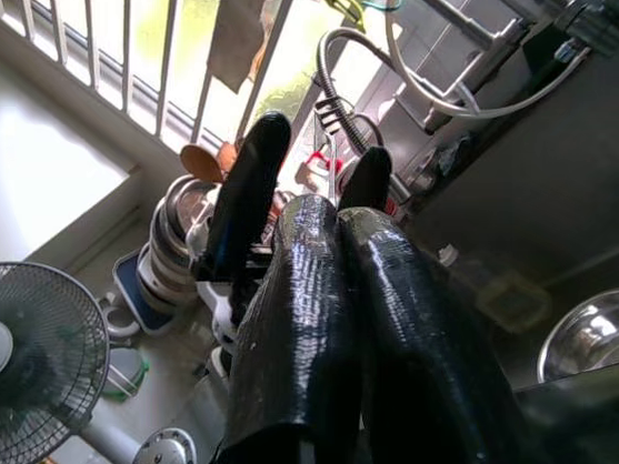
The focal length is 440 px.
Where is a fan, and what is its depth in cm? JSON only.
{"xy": [10, 383], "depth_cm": 74.9}
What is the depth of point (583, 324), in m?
0.495
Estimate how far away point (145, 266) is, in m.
1.246
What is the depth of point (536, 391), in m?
0.188
